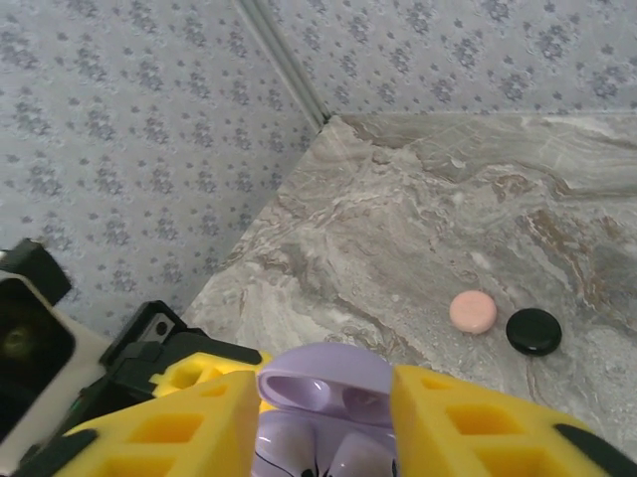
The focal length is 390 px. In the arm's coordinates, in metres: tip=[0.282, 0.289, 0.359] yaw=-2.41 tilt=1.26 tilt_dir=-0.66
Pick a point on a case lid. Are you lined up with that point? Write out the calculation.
Case lid: at (336, 380)
Spot straight below the gripper: (352, 407)
Offset right in the image ≈ 0.000 m
Offset up in the image ≈ 0.004 m
Image right, in the arm's axes = (cos(yaw), sin(yaw)) = (cos(-2.41), sin(-2.41)) = (-0.744, -0.668)
Image up, in the arm's axes = (-sin(yaw), cos(yaw)) = (0.668, -0.744)
Move = offset right × image right + offset up × image up = 0.000 × (-0.744, -0.668) + 0.004 × (0.668, -0.744) = (0.003, -0.003) m
Goal = tip + move = (0.282, 0.289) + (0.003, -0.003) = (0.285, 0.286) m
Length of the move = √(0.003² + (-0.003)²) = 0.004 m
Lined up (within 0.02 m)? 0.004 < 0.02, so yes
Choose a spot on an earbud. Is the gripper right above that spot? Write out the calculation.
Earbud: at (286, 444)
Spot straight below the gripper: (352, 407)
Offset right in the image ≈ -0.017 m
Offset up in the image ≈ -0.008 m
Image right, in the arm's axes = (cos(yaw), sin(yaw)) = (cos(-2.41), sin(-2.41)) = (-0.744, -0.668)
Image up, in the arm's axes = (-sin(yaw), cos(yaw)) = (0.668, -0.744)
Move = offset right × image right + offset up × image up = -0.017 × (-0.744, -0.668) + (-0.008) × (0.668, -0.744) = (0.007, 0.017) m
Goal = tip + move = (0.282, 0.289) + (0.007, 0.017) = (0.289, 0.306) m
Length of the move = √(0.007² + 0.017²) = 0.018 m
Lined up (within 0.02 m)? 0.018 < 0.02, so yes
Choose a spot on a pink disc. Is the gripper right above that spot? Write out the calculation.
Pink disc: at (472, 310)
Spot straight below the gripper: (352, 407)
Offset right in the image ≈ 0.018 m
Offset up in the image ≈ 0.198 m
Image right, in the arm's axes = (cos(yaw), sin(yaw)) = (cos(-2.41), sin(-2.41)) = (-0.744, -0.668)
Image up, in the arm's axes = (-sin(yaw), cos(yaw)) = (0.668, -0.744)
Move = offset right × image right + offset up × image up = 0.018 × (-0.744, -0.668) + 0.198 × (0.668, -0.744) = (0.119, -0.159) m
Goal = tip + move = (0.282, 0.289) + (0.119, -0.159) = (0.401, 0.130) m
Length of the move = √(0.119² + (-0.159)²) = 0.199 m
Lined up (within 0.02 m)? 0.199 ≥ 0.02, so no
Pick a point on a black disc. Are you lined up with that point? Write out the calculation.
Black disc: at (533, 332)
Spot straight below the gripper: (352, 407)
Offset right in the image ≈ 0.067 m
Offset up in the image ≈ 0.157 m
Image right, in the arm's axes = (cos(yaw), sin(yaw)) = (cos(-2.41), sin(-2.41)) = (-0.744, -0.668)
Image up, in the arm's axes = (-sin(yaw), cos(yaw)) = (0.668, -0.744)
Move = offset right × image right + offset up × image up = 0.067 × (-0.744, -0.668) + 0.157 × (0.668, -0.744) = (0.055, -0.162) m
Goal = tip + move = (0.282, 0.289) + (0.055, -0.162) = (0.337, 0.127) m
Length of the move = √(0.055² + (-0.162)²) = 0.171 m
Lined up (within 0.02 m)? 0.171 ≥ 0.02, so no
